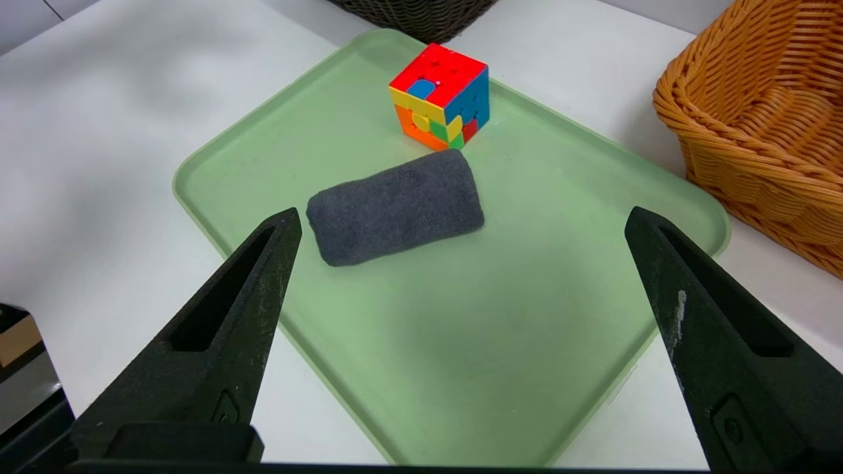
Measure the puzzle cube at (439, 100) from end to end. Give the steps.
Physical size ≈ 8.2 cm
Opposite edges: (406, 134), (479, 62)
Size in the image = sqrt((479 - 406)^2 + (134 - 62)^2) = 103 px
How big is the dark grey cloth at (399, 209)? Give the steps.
Physical size ≈ 11.3 cm
Opposite edges: (316, 237), (475, 184)
Size in the image = sqrt((475 - 316)^2 + (237 - 184)^2) = 168 px
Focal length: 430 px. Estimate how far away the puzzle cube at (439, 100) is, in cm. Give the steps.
Depth = focal length * physical size / size in the image = 430 * 8.2 / 103 = 34.2 cm
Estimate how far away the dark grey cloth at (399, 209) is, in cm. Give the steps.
Depth = focal length * physical size / size in the image = 430 * 11.3 / 168 = 28.9 cm
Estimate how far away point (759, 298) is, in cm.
26.2
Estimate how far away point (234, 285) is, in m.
0.090
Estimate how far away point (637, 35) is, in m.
0.401
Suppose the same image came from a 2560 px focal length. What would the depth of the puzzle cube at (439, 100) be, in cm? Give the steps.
Depth = focal length * physical size / size in the image = 2560 * 8.2 / 103 = 203.8 cm
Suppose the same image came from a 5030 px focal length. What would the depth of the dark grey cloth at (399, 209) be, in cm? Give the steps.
Depth = focal length * physical size / size in the image = 5030 * 11.3 / 168 = 338.3 cm
